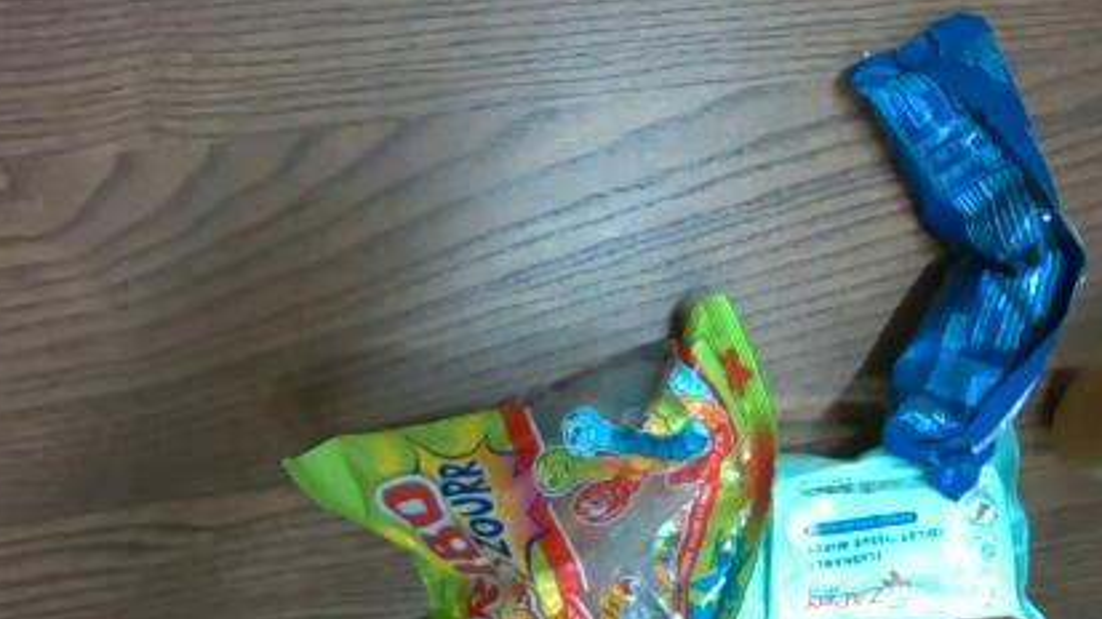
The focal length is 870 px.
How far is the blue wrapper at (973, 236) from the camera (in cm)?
33.2
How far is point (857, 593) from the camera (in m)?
0.329
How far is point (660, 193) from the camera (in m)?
0.330
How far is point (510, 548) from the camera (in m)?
0.282
